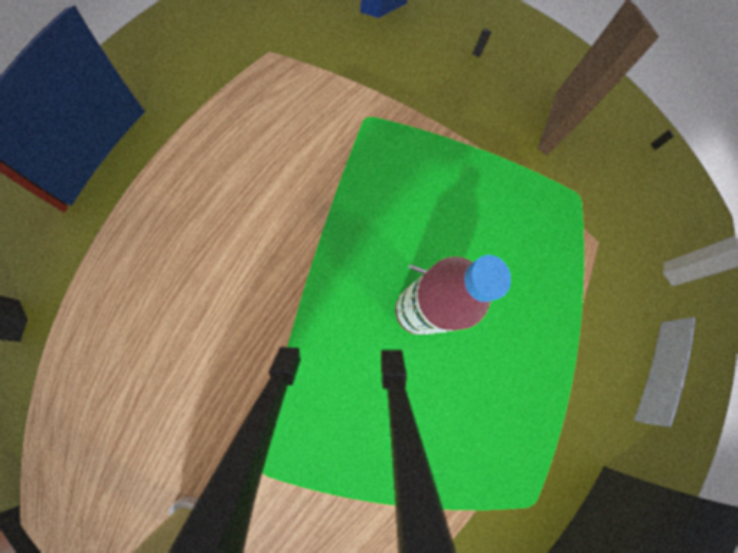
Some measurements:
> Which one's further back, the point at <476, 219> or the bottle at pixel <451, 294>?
The point at <476, 219>.
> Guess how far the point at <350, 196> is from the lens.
Approximately 40.7 cm.
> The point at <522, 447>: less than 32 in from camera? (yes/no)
Yes.
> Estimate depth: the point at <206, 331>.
Approximately 35.0 cm.
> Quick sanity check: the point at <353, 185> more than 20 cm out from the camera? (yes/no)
Yes.
